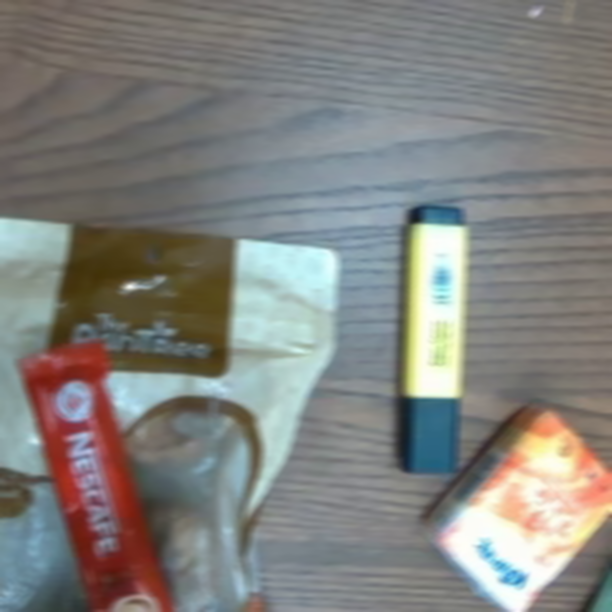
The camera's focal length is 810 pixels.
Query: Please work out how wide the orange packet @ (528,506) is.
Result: About 7.6 cm.
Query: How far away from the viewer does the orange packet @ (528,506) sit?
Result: 34.5 cm or so.
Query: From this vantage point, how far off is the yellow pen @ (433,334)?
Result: Somewhere near 35.0 cm.
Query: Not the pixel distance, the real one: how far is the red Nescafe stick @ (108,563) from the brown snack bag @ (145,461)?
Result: Roughly 4.0 cm in a straight line.
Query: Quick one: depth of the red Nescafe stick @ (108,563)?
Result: Its depth is about 30.3 cm.
